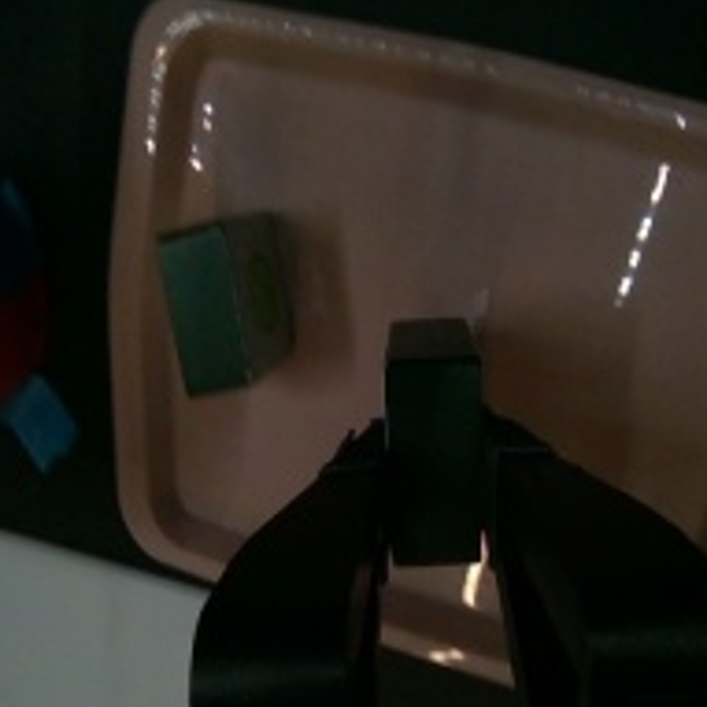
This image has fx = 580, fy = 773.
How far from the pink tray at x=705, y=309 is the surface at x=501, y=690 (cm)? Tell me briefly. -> Around 12.1 cm.
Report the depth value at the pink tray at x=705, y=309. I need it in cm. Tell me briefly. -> Close to 16.4 cm.
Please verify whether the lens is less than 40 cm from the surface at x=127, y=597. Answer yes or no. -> Yes.
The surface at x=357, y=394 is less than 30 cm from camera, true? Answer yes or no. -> Yes.
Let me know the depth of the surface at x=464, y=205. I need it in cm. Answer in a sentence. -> The depth is 18.2 cm.
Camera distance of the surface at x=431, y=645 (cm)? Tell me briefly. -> Around 19.8 cm.
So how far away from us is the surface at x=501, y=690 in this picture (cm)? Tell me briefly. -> About 20.5 cm from the camera.
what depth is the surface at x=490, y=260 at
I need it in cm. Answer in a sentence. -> Its depth is about 18.2 cm.
